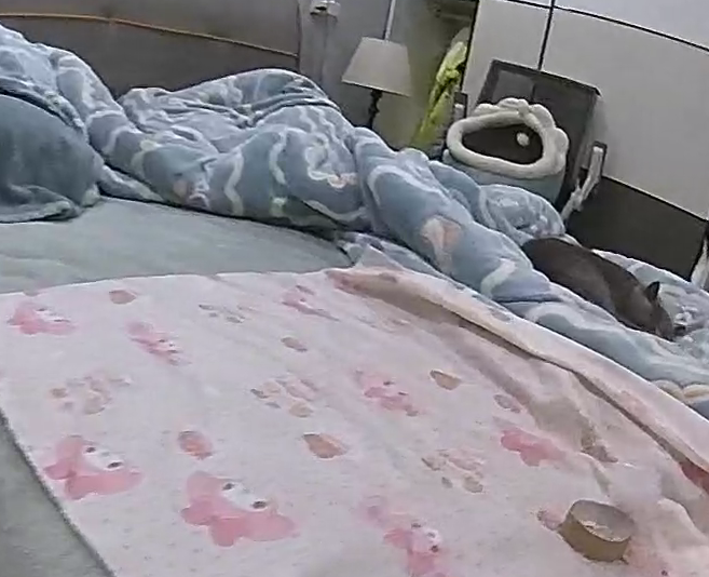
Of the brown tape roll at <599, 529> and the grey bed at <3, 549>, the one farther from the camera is the brown tape roll.
